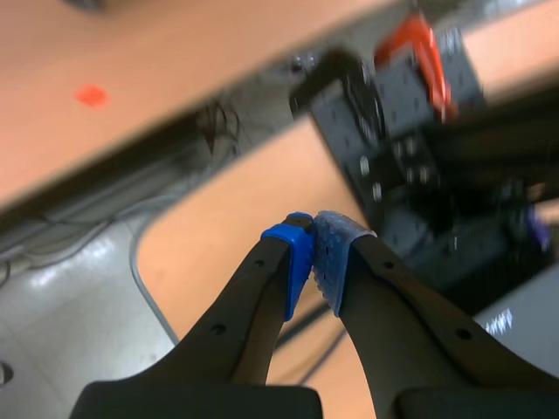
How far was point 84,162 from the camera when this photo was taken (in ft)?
1.15

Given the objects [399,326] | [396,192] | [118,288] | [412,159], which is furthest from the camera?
[118,288]

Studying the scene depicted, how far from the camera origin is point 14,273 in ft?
3.33

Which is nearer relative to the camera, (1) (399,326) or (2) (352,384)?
(1) (399,326)

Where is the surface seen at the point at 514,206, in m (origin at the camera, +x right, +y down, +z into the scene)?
(0.193, -0.008, 0.283)

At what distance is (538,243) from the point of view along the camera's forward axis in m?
0.38

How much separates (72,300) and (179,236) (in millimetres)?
920

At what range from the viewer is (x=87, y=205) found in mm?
548

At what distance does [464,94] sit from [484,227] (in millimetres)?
153

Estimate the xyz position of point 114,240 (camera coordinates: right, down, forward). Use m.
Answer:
(-0.518, 0.075, 1.056)

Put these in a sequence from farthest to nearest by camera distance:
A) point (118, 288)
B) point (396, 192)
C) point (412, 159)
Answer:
point (118, 288) > point (396, 192) > point (412, 159)

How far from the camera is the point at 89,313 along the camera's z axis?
3.479ft

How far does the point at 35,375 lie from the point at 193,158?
3.098 ft

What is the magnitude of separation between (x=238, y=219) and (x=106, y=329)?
3.103 ft

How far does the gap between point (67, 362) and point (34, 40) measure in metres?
1.06

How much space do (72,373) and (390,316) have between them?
129.1cm

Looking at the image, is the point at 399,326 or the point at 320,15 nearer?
the point at 399,326

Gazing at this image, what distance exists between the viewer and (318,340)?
384 millimetres

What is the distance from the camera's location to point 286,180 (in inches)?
14.29

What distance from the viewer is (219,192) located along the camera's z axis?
35.2 centimetres

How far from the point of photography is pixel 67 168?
0.35 meters

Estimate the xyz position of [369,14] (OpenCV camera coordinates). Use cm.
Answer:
(9.9, -22.9, 38.5)
